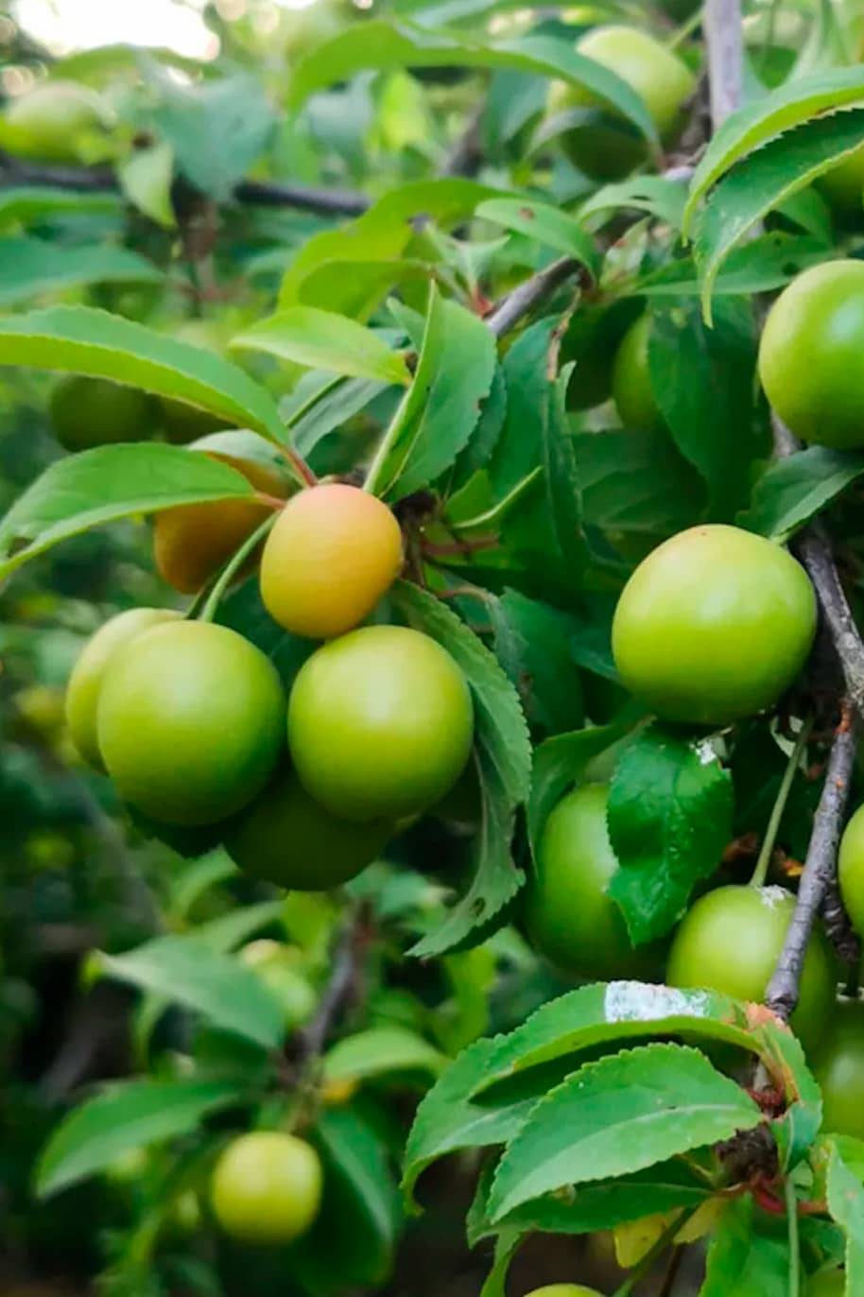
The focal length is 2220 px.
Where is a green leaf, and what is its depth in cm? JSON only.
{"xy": [493, 773], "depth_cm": 35.1}
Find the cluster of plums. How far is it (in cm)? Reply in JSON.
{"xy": [268, 741], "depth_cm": 33.8}
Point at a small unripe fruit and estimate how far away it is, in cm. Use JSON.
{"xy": [714, 625], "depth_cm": 32.1}
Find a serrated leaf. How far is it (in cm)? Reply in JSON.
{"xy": [460, 53], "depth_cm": 45.1}
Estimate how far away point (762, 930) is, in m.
0.313
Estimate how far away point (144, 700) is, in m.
0.332
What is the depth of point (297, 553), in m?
0.335
